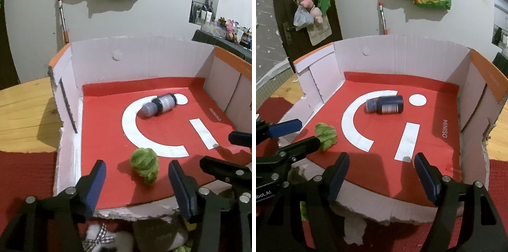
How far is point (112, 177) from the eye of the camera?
145 mm

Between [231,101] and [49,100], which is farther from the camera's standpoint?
[49,100]

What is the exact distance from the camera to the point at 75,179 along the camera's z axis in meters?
0.14

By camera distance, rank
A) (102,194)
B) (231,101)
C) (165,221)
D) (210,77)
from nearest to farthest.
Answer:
(165,221) → (102,194) → (231,101) → (210,77)

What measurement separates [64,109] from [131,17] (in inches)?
45.29

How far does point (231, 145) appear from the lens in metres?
0.17

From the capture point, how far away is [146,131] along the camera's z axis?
194mm

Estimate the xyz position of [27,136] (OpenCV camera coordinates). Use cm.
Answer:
(-16.0, 1.7, 19.5)

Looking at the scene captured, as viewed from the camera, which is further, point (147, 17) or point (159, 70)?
point (147, 17)

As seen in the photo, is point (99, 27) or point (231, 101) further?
point (99, 27)

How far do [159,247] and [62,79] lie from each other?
187mm

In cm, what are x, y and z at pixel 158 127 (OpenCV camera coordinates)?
(4.5, 0.3, 19.8)

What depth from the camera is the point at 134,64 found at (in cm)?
22.4

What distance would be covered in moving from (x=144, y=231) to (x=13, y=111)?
1.044 ft

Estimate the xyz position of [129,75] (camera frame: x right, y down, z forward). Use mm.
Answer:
(5, -86, 236)

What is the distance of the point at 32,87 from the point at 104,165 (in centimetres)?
31.9

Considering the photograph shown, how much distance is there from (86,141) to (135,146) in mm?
64

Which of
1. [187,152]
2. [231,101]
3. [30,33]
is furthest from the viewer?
[30,33]

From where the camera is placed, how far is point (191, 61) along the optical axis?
0.23 meters

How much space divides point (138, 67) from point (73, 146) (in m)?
0.16

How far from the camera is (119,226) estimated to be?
11.3 cm

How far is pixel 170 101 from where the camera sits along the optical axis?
0.21m

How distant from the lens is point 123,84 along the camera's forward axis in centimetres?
24.3
